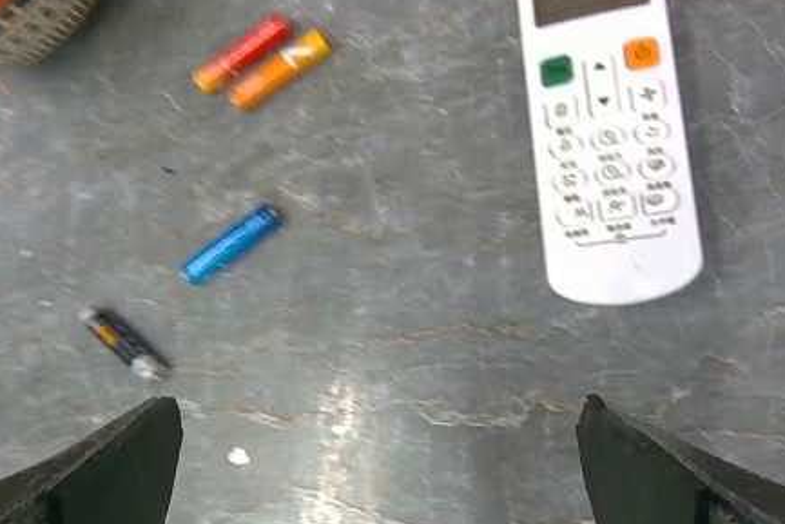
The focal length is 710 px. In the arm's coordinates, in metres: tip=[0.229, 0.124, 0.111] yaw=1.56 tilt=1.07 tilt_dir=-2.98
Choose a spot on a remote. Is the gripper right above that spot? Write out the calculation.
Remote: pixel (613, 173)
Spot straight below the gripper: (465, 425)
Gap right in the image ≈ 0.053 m
Gap up in the image ≈ 0.077 m
Image right, in the arm's axes = (cos(yaw), sin(yaw)) = (cos(1.56), sin(1.56)) = (0.011, 1.000)
Image up, in the arm's axes = (-sin(yaw), cos(yaw)) = (-1.000, 0.011)
Move = gap right · image right + gap up · image up = 0.053 · (0.011, 1.000) + 0.077 · (-1.000, 0.011) = (-0.076, 0.054) m
New position = tip + move = (0.229, 0.124) + (-0.076, 0.054) = (0.153, 0.178) m
Distance to move = √((-0.076)² + 0.054²) = 0.093 m
Lined up (within 0.02 m)? 0.093 ≥ 0.02, so no
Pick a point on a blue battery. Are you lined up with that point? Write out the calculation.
Blue battery: pixel (263, 218)
Spot straight below the gripper: (465, 425)
Gap right in the image ≈ -0.072 m
Gap up in the image ≈ 0.078 m
Image right, in the arm's axes = (cos(yaw), sin(yaw)) = (cos(1.56), sin(1.56)) = (0.011, 1.000)
Image up, in the arm's axes = (-sin(yaw), cos(yaw)) = (-1.000, 0.011)
Move = gap right · image right + gap up · image up = -0.072 · (0.011, 1.000) + 0.078 · (-1.000, 0.011) = (-0.079, -0.071) m
New position = tip + move = (0.229, 0.124) + (-0.079, -0.071) = (0.150, 0.053) m
Distance to move = √((-0.079)² + (-0.071)²) = 0.106 m
Lined up (within 0.02 m)? 0.106 ≥ 0.02, so no
